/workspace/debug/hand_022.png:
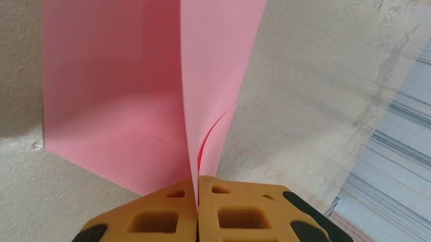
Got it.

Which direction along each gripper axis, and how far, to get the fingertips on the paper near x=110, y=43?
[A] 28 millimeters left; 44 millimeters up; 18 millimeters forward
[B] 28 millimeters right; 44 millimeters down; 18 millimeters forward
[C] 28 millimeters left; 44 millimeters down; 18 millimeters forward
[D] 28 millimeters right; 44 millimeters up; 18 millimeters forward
[A]
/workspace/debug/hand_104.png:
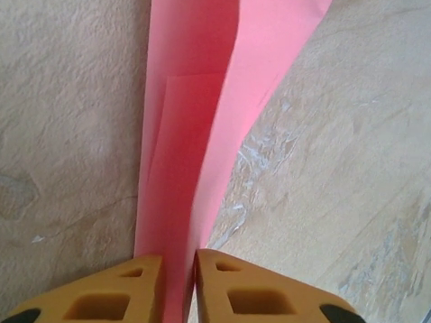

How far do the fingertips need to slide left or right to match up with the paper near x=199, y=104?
5 millimeters right
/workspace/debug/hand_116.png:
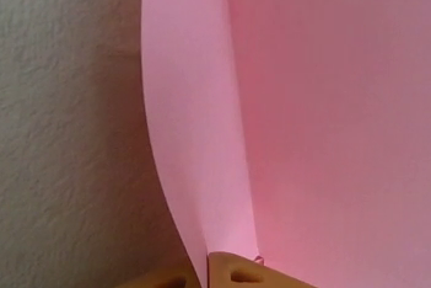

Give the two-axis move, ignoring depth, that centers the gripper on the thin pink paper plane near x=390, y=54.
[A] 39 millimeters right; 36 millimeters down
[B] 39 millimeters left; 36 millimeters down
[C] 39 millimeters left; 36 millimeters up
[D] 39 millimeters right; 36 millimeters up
[D]
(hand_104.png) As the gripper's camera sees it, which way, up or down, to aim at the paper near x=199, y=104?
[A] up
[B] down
[A]
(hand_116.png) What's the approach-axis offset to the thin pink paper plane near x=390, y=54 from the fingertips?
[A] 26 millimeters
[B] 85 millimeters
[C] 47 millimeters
[A]
